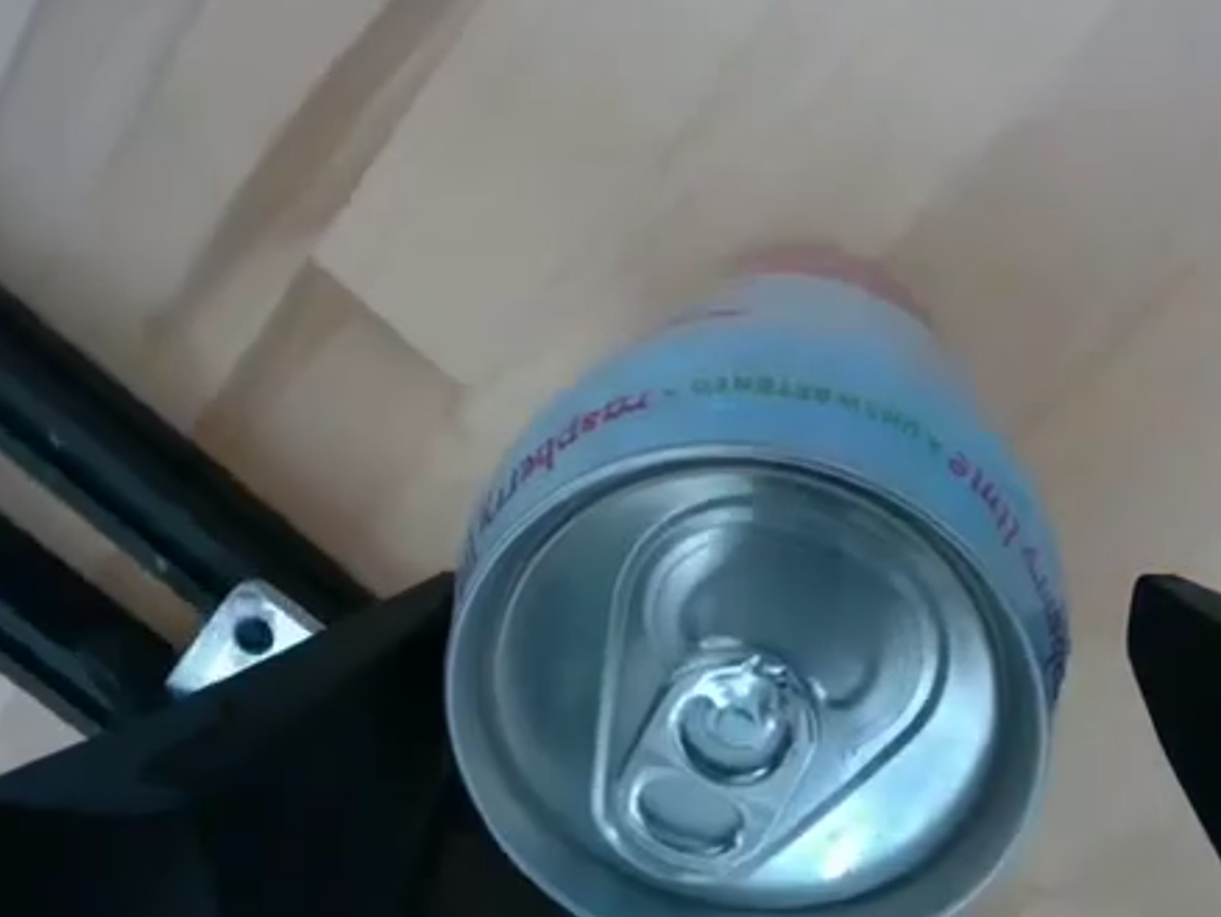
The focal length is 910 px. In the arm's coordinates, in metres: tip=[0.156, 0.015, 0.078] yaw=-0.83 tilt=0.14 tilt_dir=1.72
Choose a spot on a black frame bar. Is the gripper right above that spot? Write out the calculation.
Black frame bar: at (9, 419)
Going straight down, the gripper lands at: (799, 610)
Offset right in the picture ≈ -0.177 m
Offset up in the picture ≈ 0.002 m
Picture right, in the arm's axes = (cos(yaw), sin(yaw)) = (cos(-0.83), sin(-0.83)) = (0.675, -0.738)
Picture up, in the arm's axes = (-sin(yaw), cos(yaw)) = (0.738, 0.675)
Move = offset right × picture right + offset up × picture up = -0.177 × (0.675, -0.738) + 0.002 × (0.738, 0.675) = (-0.118, 0.132) m
Target = tip + move = (0.156, 0.015) + (-0.118, 0.132) = (0.038, 0.147) m
Length of the move = √((-0.118)² + 0.132²) = 0.177 m
Lined up (within 0.02 m)? 0.177 ≥ 0.02, so no
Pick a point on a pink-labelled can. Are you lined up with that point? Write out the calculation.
Pink-labelled can: at (751, 681)
Going straight down, the gripper lands at: (799, 610)
Offset right in the picture ≈ -0.004 m
Offset up in the picture ≈ 0.006 m (measured in the arm's xy plane; from this camera angle, the point appears below the landing spot)
Picture right, in the arm's axes = (cos(yaw), sin(yaw)) = (cos(-0.83), sin(-0.83)) = (0.675, -0.738)
Picture up, in the arm's axes = (-sin(yaw), cos(yaw)) = (0.738, 0.675)
Move = offset right × picture right + offset up × picture up = -0.004 × (0.675, -0.738) + 0.006 × (0.738, 0.675) = (0.002, 0.007) m
Target = tip + move = (0.156, 0.015) + (0.002, 0.007) = (0.158, 0.022) m
Length of the move = √(0.002² + 0.007²) = 0.007 m
Lined up (within 0.02 m)? 0.007 < 0.02, so yes
